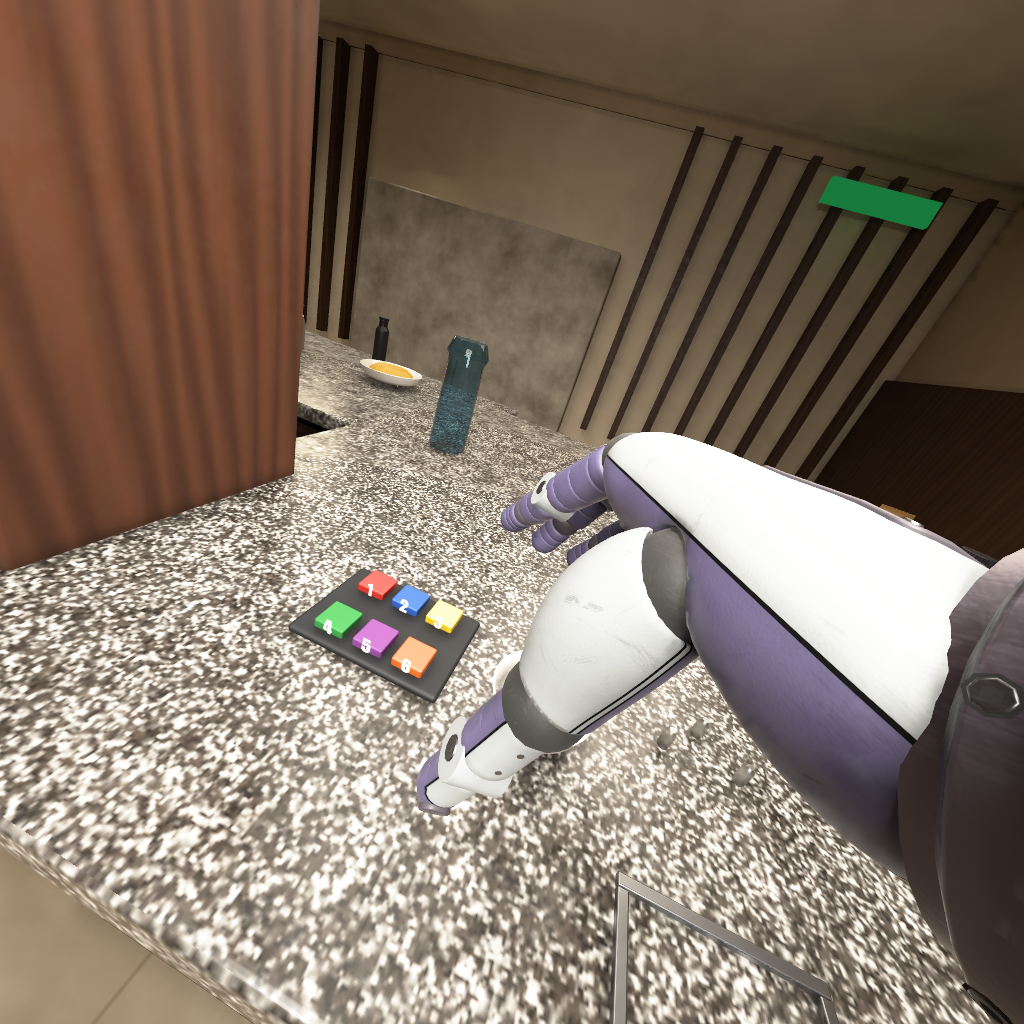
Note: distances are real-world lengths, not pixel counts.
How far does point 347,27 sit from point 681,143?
3.28m

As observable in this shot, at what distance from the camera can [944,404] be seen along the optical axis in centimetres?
269.8

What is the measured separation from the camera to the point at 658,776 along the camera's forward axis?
1.612 ft

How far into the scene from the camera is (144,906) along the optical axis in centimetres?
28.3

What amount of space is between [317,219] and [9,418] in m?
5.29

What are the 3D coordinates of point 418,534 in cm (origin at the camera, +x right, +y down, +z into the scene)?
(-19.2, 4.6, 80.3)

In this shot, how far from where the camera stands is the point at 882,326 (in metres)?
3.31

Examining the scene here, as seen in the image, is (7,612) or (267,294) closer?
(7,612)

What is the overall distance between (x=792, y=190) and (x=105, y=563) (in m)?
4.70

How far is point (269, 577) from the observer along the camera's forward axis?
0.59m

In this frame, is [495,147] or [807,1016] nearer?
[807,1016]

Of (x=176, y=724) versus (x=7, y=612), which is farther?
(x=7, y=612)

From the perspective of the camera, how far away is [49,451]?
46.5cm

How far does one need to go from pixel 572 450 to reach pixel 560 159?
3.42 metres

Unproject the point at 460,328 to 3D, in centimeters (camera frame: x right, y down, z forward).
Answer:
(-54.8, -195.3, 416.1)

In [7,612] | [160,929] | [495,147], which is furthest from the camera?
[495,147]

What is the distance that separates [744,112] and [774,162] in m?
0.43

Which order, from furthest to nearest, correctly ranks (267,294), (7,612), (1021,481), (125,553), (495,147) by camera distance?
(495,147) > (1021,481) > (267,294) > (125,553) > (7,612)

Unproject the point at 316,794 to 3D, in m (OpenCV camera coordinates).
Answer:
(-0.185, 0.268, 0.371)

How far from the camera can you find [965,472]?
2.34 meters

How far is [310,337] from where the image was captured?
88.45 inches

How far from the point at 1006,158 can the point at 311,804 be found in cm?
489.5

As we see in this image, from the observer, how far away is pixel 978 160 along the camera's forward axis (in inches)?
106.19
